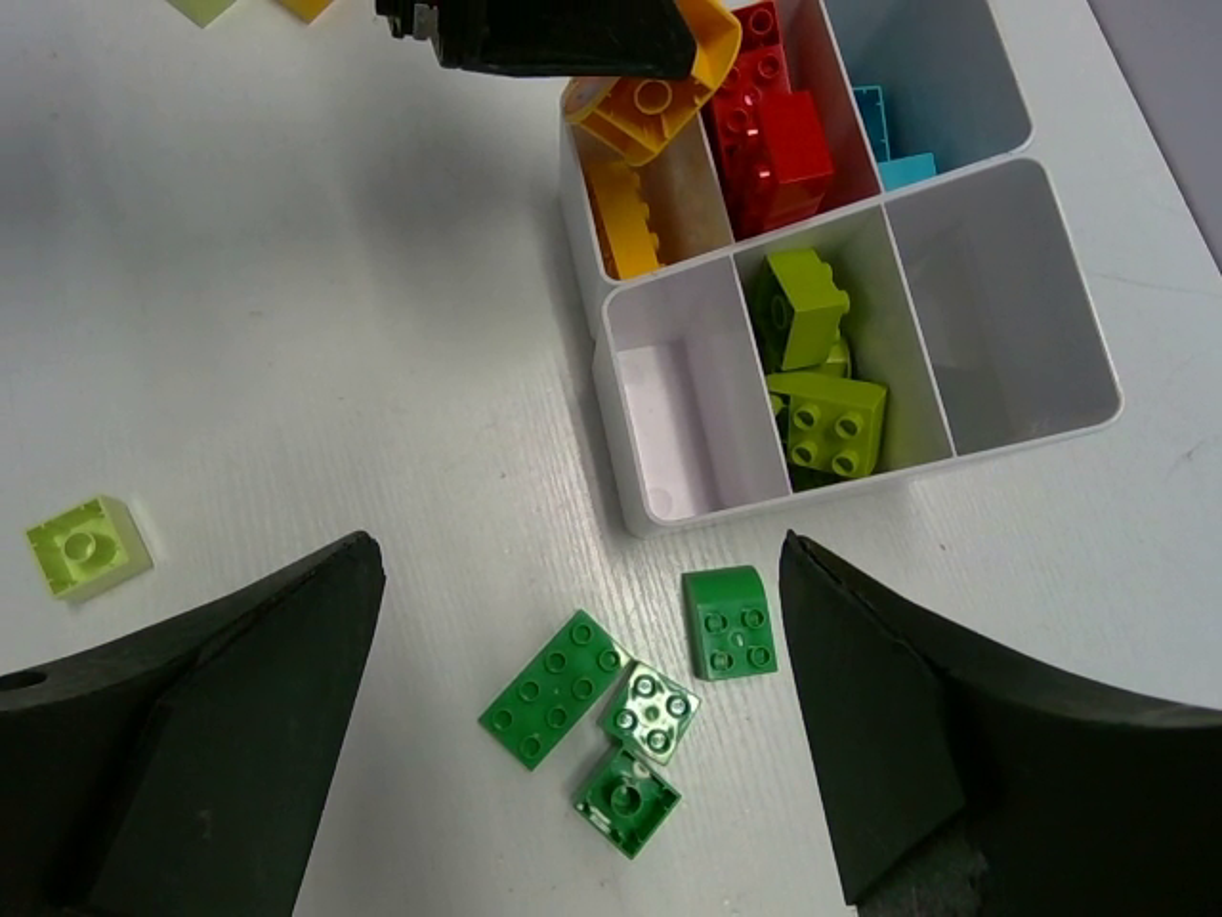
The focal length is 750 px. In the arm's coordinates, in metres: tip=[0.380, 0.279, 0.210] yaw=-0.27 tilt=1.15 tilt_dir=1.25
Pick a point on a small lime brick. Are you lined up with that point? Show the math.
Small lime brick: at (90, 549)
Spot straight below the gripper: (545, 615)
Offset right in the image ≈ -0.188 m
Offset up in the image ≈ 0.021 m
Image right, in the arm's axes = (cos(yaw), sin(yaw)) = (cos(-0.27), sin(-0.27)) = (0.964, -0.267)
Image up, in the arm's axes = (-sin(yaw), cos(yaw)) = (0.267, 0.964)
Move = offset right × image right + offset up × image up = -0.188 × (0.964, -0.267) + 0.021 × (0.267, 0.964) = (-0.176, 0.070) m
New position = tip + move = (0.380, 0.279) + (-0.176, 0.070) = (0.204, 0.349) m
Length of the move = √((-0.176)² + 0.070²) = 0.189 m
Lined up (within 0.02 m)? 0.189 ≥ 0.02, so no
